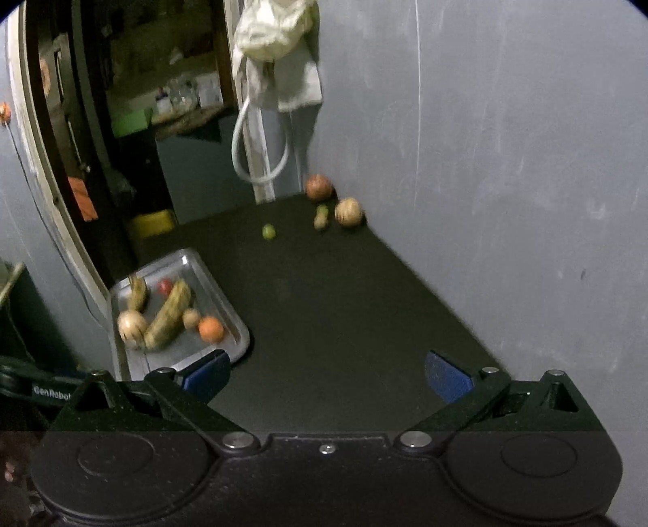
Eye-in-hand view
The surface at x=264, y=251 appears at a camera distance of 56.6 centimeters.
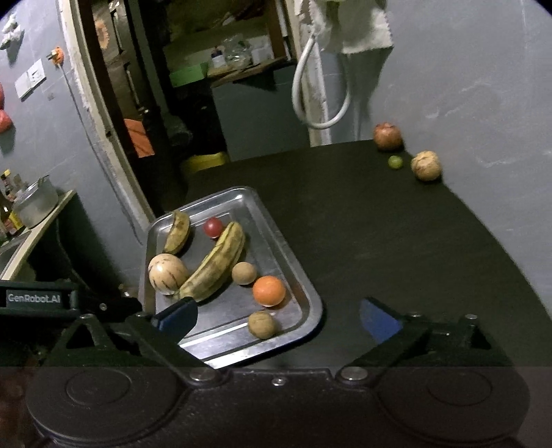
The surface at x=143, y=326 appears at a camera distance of 8.0 centimeters.
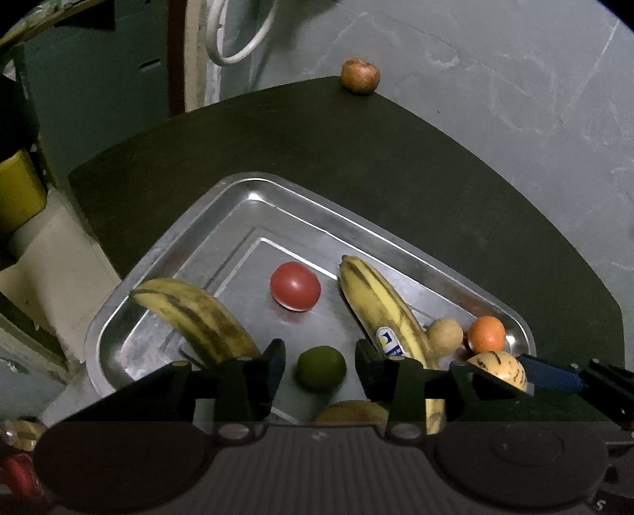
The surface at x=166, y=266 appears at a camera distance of 18.0 centimeters.
